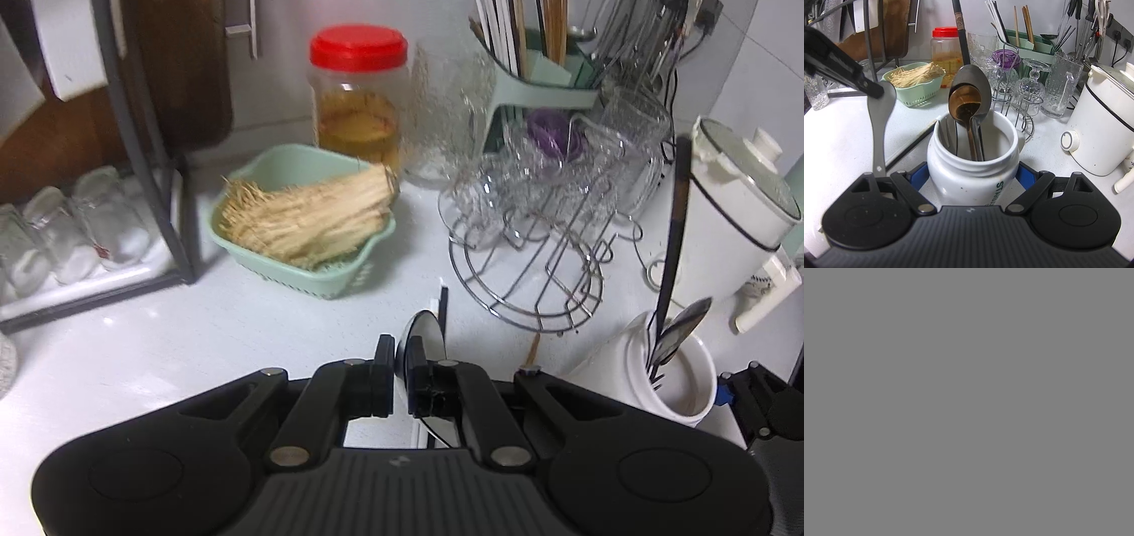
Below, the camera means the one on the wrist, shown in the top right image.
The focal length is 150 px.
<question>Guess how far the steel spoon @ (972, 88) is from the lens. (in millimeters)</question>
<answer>roughly 97 mm</answer>
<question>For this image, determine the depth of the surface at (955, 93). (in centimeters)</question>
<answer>roughly 9.9 cm</answer>
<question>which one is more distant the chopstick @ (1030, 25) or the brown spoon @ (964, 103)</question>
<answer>the chopstick</answer>
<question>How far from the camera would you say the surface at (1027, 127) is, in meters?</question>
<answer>roughly 0.319 m</answer>
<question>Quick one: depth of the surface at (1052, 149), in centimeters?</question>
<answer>roughly 27.7 cm</answer>
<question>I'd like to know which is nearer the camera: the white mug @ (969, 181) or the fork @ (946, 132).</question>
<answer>the white mug</answer>
